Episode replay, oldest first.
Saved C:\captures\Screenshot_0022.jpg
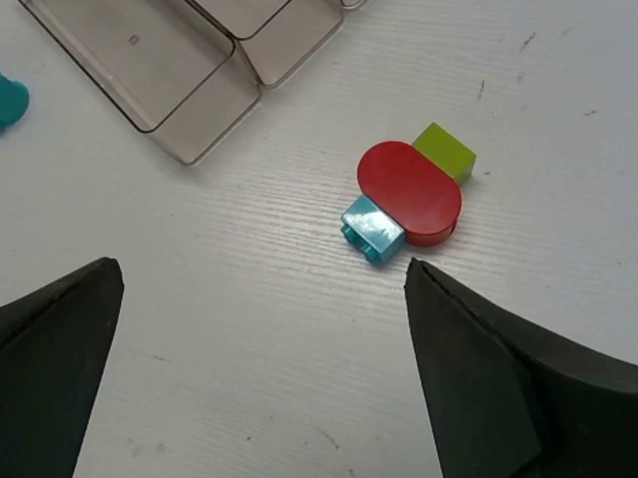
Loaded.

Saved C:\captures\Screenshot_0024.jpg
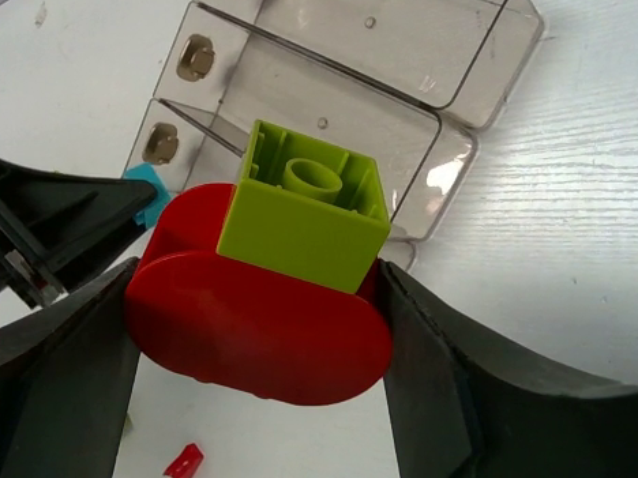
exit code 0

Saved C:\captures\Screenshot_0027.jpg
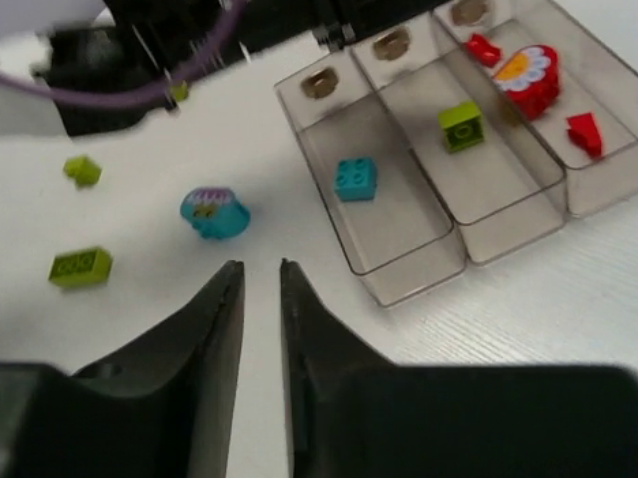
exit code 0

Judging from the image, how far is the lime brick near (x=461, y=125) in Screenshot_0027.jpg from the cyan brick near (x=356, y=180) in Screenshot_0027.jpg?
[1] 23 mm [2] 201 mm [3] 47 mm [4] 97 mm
[4] 97 mm
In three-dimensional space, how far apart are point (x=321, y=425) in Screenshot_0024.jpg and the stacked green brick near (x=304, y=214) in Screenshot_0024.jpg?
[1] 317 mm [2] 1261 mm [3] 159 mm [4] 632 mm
[1] 317 mm
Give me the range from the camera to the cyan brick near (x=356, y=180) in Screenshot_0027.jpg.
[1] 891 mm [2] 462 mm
[2] 462 mm
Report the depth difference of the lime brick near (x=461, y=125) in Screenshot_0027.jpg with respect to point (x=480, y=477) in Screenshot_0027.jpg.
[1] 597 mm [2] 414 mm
[2] 414 mm
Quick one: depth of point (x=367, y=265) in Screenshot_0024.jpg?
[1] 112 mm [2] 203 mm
[1] 112 mm
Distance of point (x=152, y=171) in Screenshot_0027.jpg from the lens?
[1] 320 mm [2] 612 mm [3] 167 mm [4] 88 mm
[2] 612 mm
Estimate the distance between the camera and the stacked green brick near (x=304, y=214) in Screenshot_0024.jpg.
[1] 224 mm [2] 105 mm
[2] 105 mm
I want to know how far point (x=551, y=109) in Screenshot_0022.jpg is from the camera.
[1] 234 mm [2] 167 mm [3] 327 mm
[3] 327 mm
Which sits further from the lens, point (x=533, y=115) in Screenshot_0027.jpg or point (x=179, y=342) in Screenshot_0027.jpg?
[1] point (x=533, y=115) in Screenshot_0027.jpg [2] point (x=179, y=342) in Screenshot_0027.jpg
[1] point (x=533, y=115) in Screenshot_0027.jpg
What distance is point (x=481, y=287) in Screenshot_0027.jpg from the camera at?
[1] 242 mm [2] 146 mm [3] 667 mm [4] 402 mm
[4] 402 mm
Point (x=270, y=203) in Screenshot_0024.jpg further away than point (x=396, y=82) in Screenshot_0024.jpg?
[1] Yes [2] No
[2] No
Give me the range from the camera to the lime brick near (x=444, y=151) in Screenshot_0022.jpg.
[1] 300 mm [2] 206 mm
[1] 300 mm
